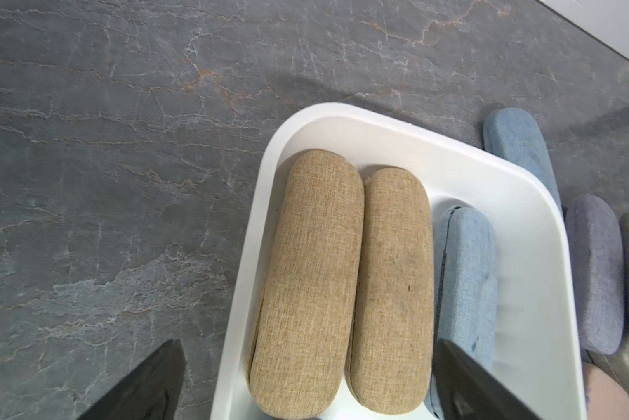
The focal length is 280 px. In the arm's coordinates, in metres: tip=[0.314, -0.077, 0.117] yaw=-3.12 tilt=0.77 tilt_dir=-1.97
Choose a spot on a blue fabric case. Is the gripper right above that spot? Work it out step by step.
Blue fabric case: pixel (465, 275)
Spot straight below the gripper: (263, 310)
Gap right in the image ≈ 0.159 m
Gap up in the image ≈ 0.016 m
Image right, in the arm's axes = (cos(yaw), sin(yaw)) = (cos(-3.12), sin(-3.12)) = (-1.000, -0.022)
Image up, in the arm's axes = (-sin(yaw), cos(yaw)) = (0.022, -1.000)
Move = gap right × image right + gap up × image up = 0.159 × (-1.000, -0.022) + 0.016 × (0.022, -1.000) = (-0.159, -0.019) m
Goal = tip + move = (0.314, -0.077) + (-0.159, -0.019) = (0.155, -0.096) m
Distance to move = √((-0.159)² + (-0.019)²) = 0.160 m
Lined up (within 0.02 m)? 0.160 ≥ 0.02, so no
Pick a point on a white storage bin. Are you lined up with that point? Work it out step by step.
White storage bin: pixel (536, 366)
Spot straight below the gripper: (263, 310)
Gap right in the image ≈ 0.213 m
Gap up in the image ≈ -0.051 m
Image right, in the arm's axes = (cos(yaw), sin(yaw)) = (cos(-3.12), sin(-3.12)) = (-1.000, -0.022)
Image up, in the arm's axes = (-sin(yaw), cos(yaw)) = (0.022, -1.000)
Move = gap right × image right + gap up × image up = 0.213 × (-1.000, -0.022) + (-0.051) × (0.022, -1.000) = (-0.214, 0.046) m
Goal = tip + move = (0.314, -0.077) + (-0.214, 0.046) = (0.100, -0.031) m
Distance to move = √((-0.214)² + 0.046²) = 0.219 m
Lined up (within 0.02 m)? 0.219 ≥ 0.02, so no
